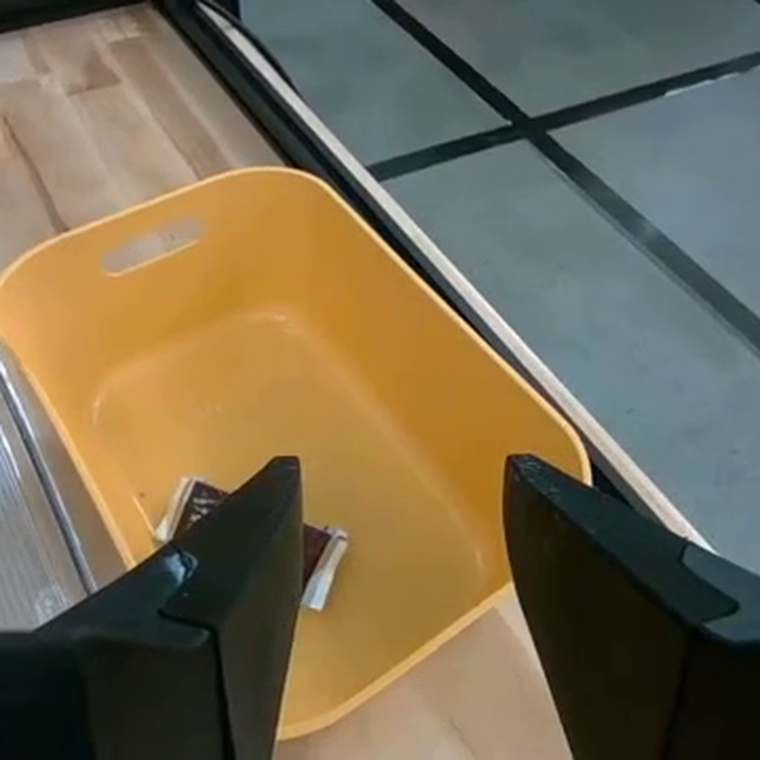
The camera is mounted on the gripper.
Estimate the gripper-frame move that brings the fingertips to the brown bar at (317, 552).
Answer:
Left by 25 mm; down by 99 mm; forward by 127 mm.
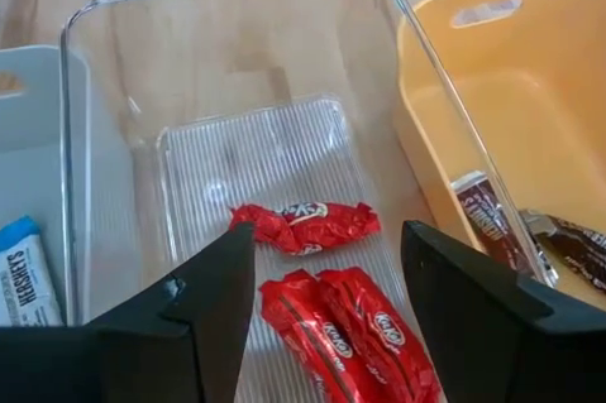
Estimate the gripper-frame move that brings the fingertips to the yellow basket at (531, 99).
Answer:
Right by 151 mm; up by 5 mm; forward by 191 mm.
